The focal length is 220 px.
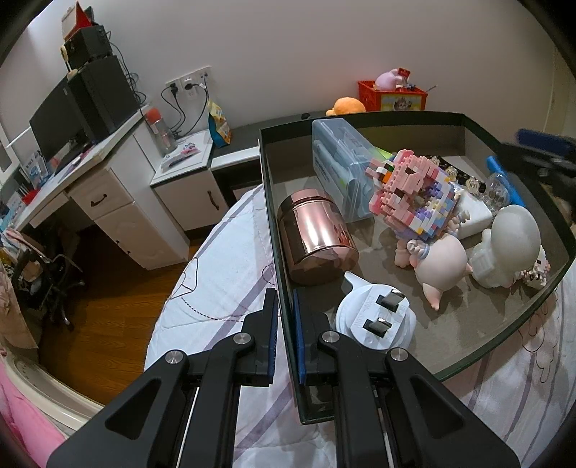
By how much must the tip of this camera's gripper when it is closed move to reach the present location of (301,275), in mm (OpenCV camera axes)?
(12, -10, 8)

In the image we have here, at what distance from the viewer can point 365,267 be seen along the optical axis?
15.5cm

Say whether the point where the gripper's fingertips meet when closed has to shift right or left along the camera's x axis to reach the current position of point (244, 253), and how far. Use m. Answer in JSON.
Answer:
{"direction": "left", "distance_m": 0.032}

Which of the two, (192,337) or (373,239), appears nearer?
(192,337)

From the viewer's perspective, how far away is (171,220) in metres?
1.02

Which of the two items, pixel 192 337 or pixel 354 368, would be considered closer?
pixel 354 368

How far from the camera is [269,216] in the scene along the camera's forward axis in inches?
5.20

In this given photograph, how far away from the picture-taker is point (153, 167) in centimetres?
89.7

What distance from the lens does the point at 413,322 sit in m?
0.10

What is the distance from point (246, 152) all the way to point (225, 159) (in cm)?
9.4

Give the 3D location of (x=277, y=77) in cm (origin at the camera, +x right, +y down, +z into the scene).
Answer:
(-2.7, -79.4, 89.4)

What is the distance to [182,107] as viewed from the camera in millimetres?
924

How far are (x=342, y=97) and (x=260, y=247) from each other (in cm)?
117.3

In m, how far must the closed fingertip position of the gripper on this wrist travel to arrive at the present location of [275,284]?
0.03

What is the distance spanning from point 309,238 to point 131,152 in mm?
951

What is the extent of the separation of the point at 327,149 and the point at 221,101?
1063 millimetres

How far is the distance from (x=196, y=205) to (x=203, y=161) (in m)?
0.23

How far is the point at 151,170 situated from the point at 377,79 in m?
1.20

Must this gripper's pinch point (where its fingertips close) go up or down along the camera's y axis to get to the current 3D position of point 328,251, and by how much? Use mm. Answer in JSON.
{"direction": "up", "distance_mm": 26}

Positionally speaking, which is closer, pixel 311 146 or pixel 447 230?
pixel 447 230

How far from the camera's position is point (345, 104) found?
799 mm

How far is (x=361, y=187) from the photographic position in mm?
147

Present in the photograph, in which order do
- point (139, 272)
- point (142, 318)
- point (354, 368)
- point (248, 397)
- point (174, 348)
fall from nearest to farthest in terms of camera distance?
point (354, 368)
point (248, 397)
point (174, 348)
point (142, 318)
point (139, 272)

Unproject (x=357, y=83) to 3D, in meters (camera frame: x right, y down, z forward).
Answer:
(0.404, -0.828, 0.938)

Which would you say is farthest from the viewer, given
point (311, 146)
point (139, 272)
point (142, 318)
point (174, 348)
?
point (139, 272)

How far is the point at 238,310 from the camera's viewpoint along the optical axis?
0.15 meters

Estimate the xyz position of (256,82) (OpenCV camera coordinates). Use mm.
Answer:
(-129, -768, 905)
